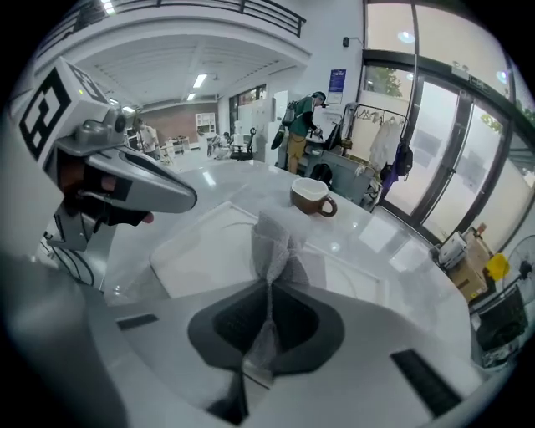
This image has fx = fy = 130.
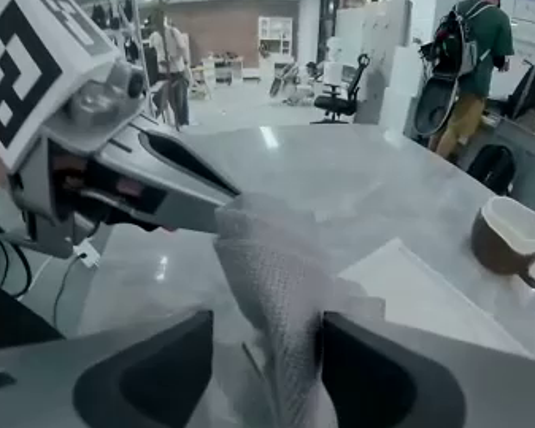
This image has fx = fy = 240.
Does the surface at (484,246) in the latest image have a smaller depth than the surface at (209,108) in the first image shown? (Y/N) Y
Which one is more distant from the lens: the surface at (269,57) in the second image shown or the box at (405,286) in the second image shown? surface at (269,57) in the second image shown
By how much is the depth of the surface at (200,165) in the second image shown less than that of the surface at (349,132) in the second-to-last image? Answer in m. 1.56
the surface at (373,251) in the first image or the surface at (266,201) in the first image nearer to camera surface at (373,251) in the first image
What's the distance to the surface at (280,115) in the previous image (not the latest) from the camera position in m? 2.25
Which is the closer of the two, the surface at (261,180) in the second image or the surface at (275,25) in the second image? surface at (261,180) in the second image
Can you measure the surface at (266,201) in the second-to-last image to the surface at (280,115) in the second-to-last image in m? 2.85
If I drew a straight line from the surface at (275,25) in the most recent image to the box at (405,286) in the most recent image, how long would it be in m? 6.62
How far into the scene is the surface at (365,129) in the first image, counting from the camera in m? 1.55
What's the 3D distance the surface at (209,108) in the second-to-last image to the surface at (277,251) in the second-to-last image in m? 6.97
